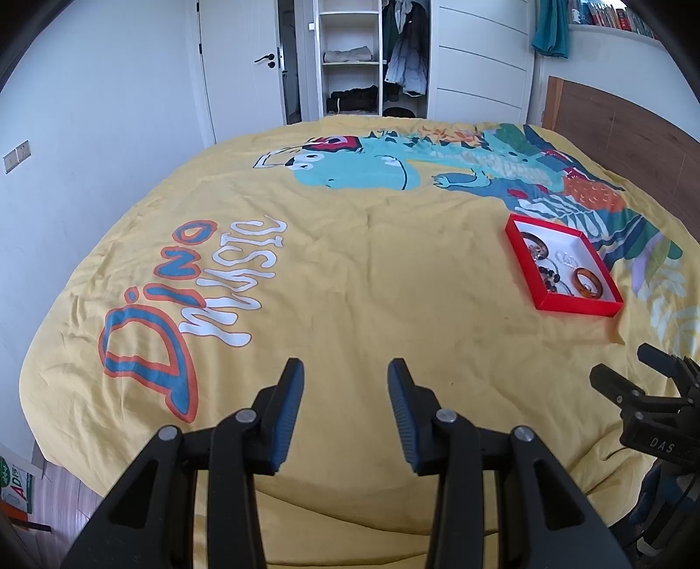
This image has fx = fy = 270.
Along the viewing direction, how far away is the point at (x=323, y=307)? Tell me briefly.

The z-distance from the camera to the point at (x=323, y=307) is 32.9 centimetres.

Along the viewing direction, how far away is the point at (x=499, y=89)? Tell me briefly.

The z-distance from the camera to the point at (x=499, y=89) is 112.2 centimetres.

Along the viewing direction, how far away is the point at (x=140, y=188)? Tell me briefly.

The z-distance from the camera to the point at (x=140, y=188) is 127.5 centimetres.

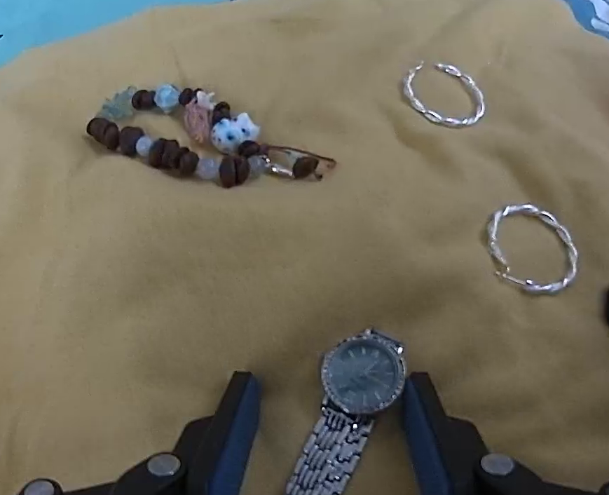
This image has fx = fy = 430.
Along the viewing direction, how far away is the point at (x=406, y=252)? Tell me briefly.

The z-distance from the camera to the point at (x=406, y=252) is 13.7 centimetres.

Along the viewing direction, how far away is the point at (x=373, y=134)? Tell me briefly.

The z-distance from the camera to the point at (x=373, y=134) is 16.5 centimetres.

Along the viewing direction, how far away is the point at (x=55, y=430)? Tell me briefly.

The z-distance from the camera to the point at (x=55, y=430) is 9.8 centimetres.

